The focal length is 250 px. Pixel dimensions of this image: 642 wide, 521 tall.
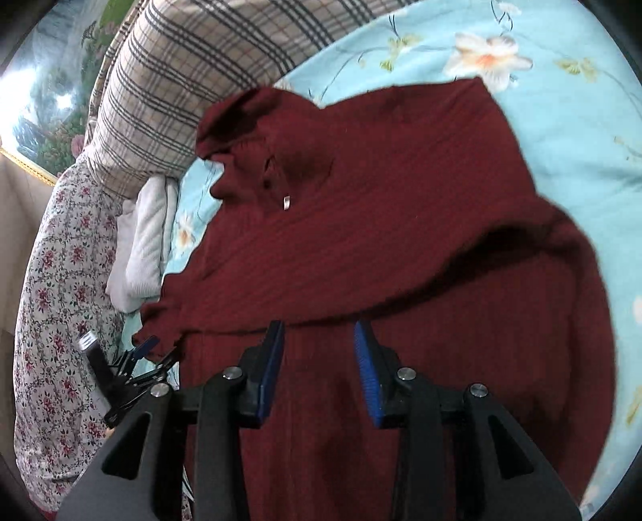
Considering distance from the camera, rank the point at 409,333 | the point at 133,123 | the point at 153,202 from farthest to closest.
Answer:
the point at 153,202, the point at 133,123, the point at 409,333

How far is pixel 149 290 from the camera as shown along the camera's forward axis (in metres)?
0.471

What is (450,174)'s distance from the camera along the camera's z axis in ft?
0.496

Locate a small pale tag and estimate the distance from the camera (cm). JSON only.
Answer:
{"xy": [285, 202], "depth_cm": 27.2}

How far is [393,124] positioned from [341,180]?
79 millimetres

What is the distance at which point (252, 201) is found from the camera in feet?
0.987

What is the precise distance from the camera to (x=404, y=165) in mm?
183

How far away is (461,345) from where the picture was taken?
0.376 feet

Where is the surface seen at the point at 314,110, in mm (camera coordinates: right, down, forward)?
(-5, -195, 266)

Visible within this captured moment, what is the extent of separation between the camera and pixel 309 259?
21.8 centimetres

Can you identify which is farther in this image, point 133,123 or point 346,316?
point 133,123

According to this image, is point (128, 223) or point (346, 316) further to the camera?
point (128, 223)

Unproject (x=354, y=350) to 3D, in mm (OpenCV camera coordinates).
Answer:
(25, 59, 162)

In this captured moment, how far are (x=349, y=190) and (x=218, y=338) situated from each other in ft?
0.711

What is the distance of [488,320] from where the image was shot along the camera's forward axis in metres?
0.107

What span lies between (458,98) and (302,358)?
26.2cm

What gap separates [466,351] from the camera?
0.111 meters

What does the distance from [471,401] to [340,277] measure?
13.5 centimetres

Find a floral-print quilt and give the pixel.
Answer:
(59, 281)
